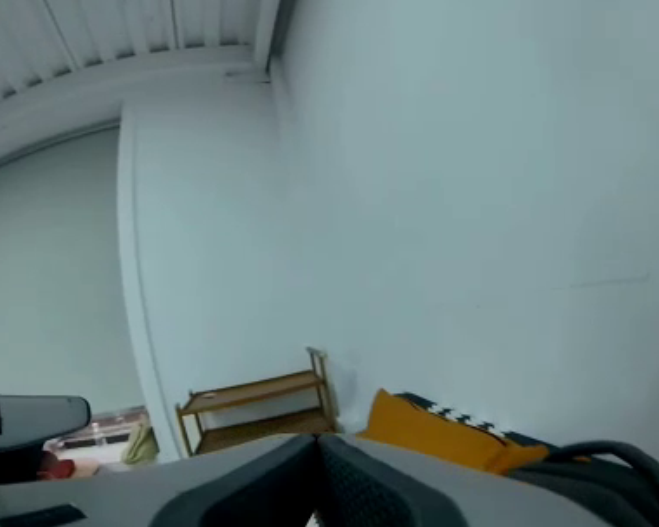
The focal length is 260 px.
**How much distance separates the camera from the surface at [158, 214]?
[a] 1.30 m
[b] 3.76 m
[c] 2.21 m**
[a] 1.30 m

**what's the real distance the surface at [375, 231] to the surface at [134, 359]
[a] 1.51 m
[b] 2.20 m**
[a] 1.51 m

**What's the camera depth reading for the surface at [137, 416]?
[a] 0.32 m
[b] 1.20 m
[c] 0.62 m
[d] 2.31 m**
[b] 1.20 m

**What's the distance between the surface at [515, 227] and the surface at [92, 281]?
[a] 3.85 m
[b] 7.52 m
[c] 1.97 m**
[c] 1.97 m

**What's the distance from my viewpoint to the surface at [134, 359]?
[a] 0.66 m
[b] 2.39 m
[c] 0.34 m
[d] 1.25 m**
[d] 1.25 m

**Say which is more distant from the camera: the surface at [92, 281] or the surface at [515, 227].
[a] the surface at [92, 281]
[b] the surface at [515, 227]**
[a] the surface at [92, 281]

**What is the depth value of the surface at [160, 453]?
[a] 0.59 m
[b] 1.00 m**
[b] 1.00 m

